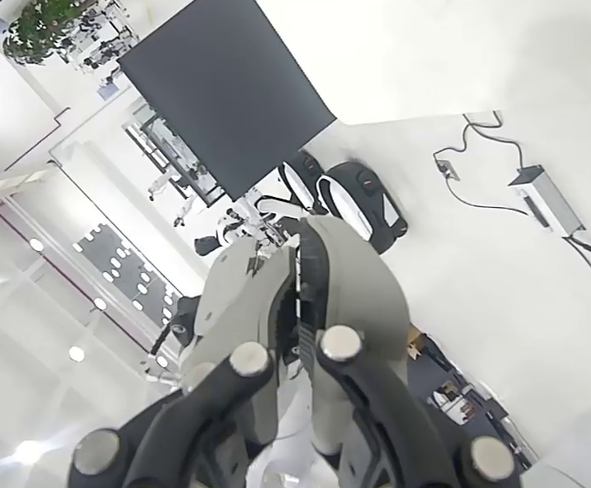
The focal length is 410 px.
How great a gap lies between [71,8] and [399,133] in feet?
15.361

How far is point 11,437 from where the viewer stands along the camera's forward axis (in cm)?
413.3

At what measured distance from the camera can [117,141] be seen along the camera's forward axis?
19.778 ft

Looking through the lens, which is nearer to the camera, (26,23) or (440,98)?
(440,98)

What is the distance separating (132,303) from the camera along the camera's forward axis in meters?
6.710

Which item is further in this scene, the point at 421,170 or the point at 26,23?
the point at 26,23

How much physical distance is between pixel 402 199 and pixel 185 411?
9.354ft

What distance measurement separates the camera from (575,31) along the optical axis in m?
0.254

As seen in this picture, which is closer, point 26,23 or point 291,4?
point 291,4

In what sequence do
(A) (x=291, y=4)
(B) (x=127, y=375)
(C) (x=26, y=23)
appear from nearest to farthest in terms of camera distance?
(A) (x=291, y=4) < (C) (x=26, y=23) < (B) (x=127, y=375)

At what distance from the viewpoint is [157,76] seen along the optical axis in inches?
67.20

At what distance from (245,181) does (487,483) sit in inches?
76.70

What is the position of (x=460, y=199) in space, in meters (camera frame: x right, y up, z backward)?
(0.905, 0.226, -2.152)

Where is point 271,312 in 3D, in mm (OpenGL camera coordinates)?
(-4, -17, -103)

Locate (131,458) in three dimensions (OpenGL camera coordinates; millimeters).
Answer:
(-29, -40, -73)

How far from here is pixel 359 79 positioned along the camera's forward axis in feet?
1.774

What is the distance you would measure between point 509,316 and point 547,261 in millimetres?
798

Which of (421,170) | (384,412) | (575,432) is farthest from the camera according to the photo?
(421,170)

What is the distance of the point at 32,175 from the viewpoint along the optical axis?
19.475 feet

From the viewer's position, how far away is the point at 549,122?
1.347 metres

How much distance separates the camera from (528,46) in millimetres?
291

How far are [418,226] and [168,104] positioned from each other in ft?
6.041

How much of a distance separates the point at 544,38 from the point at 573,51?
2.2 cm
